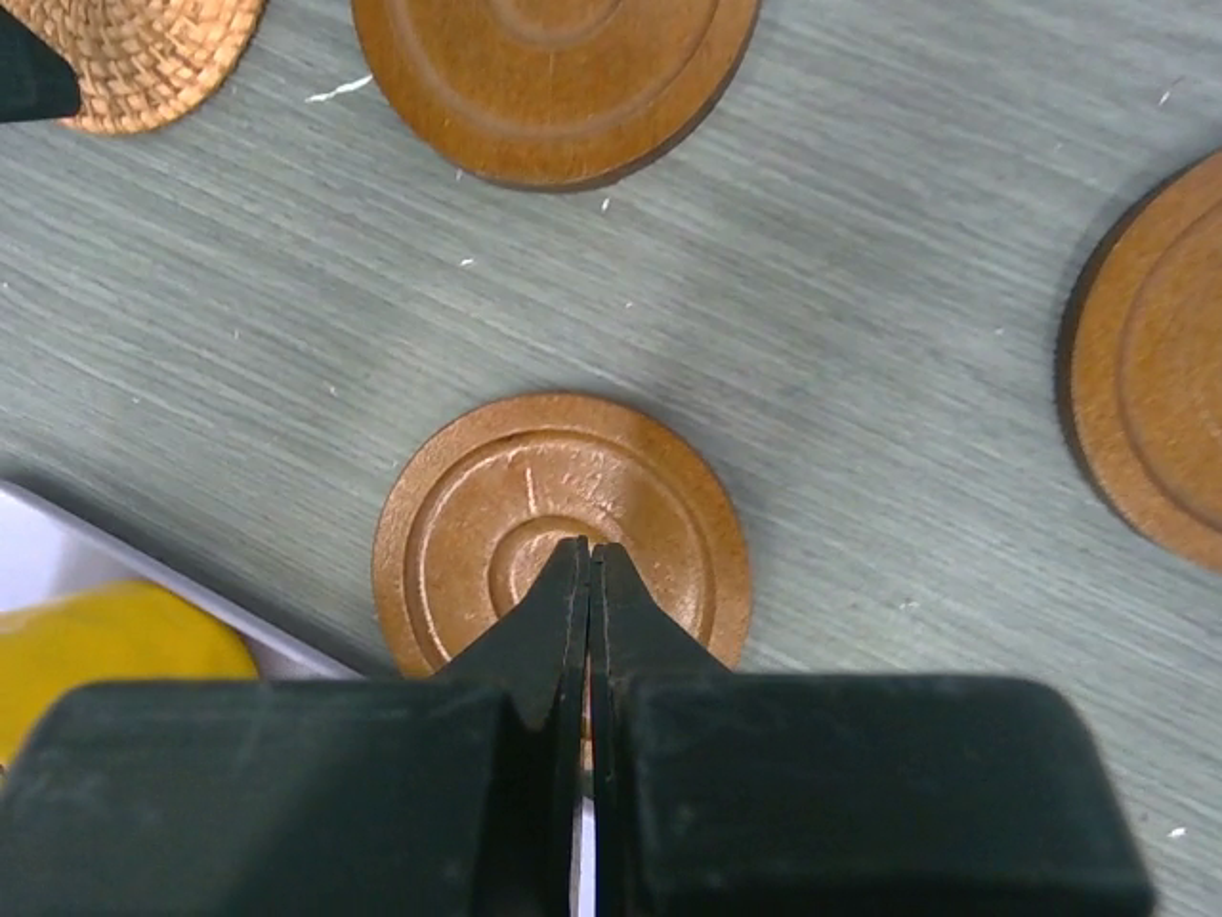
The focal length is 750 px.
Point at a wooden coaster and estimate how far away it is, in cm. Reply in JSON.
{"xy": [1142, 367], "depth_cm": 17.7}
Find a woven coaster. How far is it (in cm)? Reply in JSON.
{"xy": [149, 58], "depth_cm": 21.6}
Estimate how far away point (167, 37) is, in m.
0.214
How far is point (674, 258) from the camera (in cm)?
20.3
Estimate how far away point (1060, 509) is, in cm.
19.5
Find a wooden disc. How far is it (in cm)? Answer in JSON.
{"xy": [541, 94], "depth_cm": 19.4}
